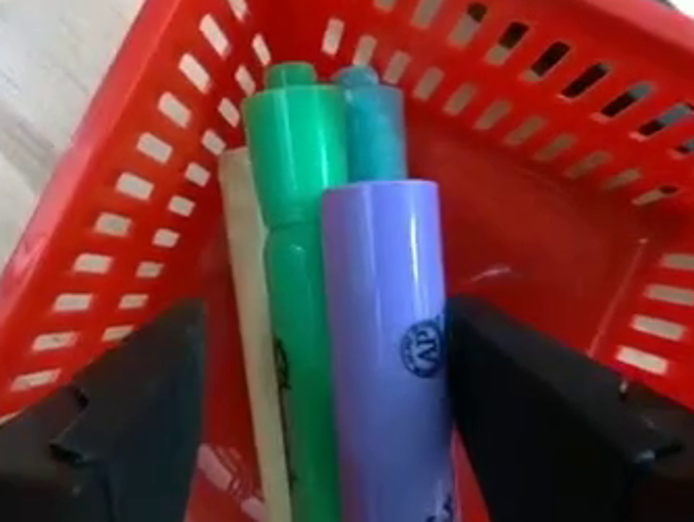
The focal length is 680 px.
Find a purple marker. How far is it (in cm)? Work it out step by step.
Pixel: (383, 213)
Opposite edges: (335, 384), (443, 377)
Apparent size = √((443 - 335)² + (384 - 377)²) = 108 px
True size ≈ 1.6 cm
Depth = focal length · true size / apparent size = 680 · 1.6 / 108 = 10.1 cm
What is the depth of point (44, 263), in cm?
9.4
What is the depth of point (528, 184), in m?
0.14
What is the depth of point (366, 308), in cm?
9.8
